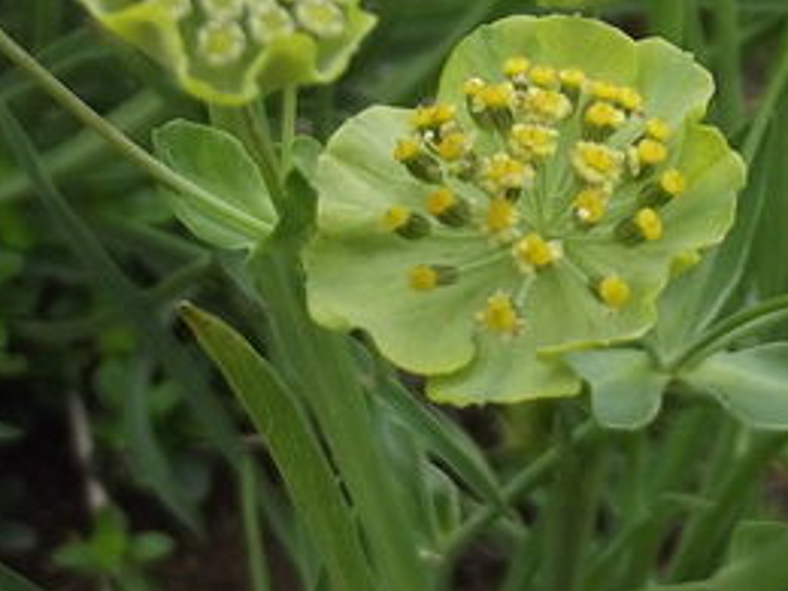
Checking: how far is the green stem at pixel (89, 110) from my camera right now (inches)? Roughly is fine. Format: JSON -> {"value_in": 7}
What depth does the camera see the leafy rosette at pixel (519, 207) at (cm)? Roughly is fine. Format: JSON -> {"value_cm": 19}
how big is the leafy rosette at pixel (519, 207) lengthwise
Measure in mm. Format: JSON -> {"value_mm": 27}
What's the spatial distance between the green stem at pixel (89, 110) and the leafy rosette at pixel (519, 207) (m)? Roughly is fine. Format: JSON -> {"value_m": 0.03}
